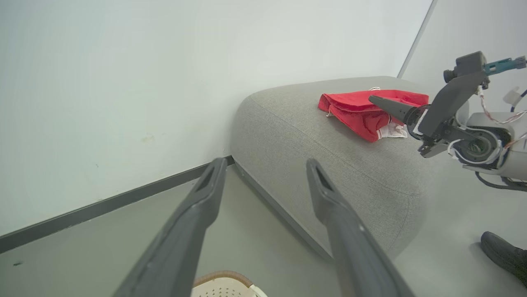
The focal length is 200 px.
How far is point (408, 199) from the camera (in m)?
0.38
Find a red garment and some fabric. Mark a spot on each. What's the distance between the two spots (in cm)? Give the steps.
Red garment: at (363, 116), depth ≈ 44.8 cm
Fabric: at (284, 133), depth ≈ 52.0 cm
Offset in the image plane ≈ 17.2 cm
Depth offset = 52.0 − 44.8 = 7.2 cm
Distance = √(offset in the image plane² + depth offset²) = √(17.2² + 7.2²) = 18.6 cm
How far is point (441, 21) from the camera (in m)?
0.97
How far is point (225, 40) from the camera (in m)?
0.55
